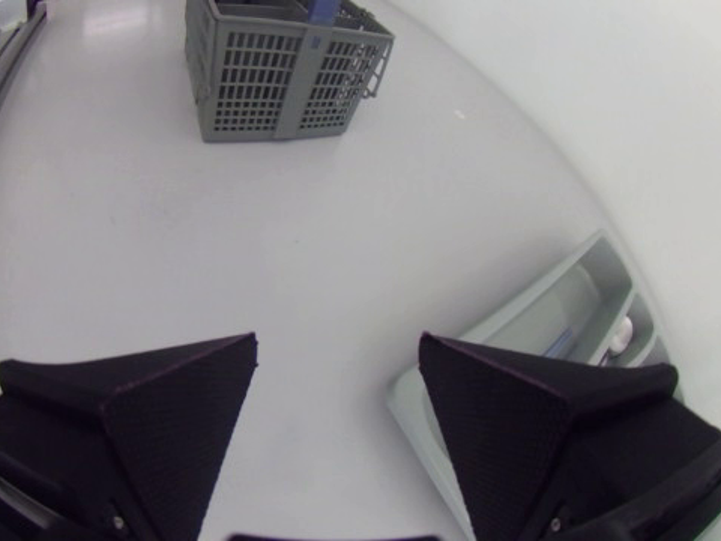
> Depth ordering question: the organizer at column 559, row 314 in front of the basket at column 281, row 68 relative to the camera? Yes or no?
No.
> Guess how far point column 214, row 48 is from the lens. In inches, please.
Roughly 7.1 in.
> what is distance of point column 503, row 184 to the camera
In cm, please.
Roughly 40.5 cm.
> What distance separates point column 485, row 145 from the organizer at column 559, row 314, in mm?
Roughly 263 mm.
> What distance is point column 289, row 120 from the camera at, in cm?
Roughly 26.6 cm.
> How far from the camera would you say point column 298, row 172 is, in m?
Roughly 0.277 m.
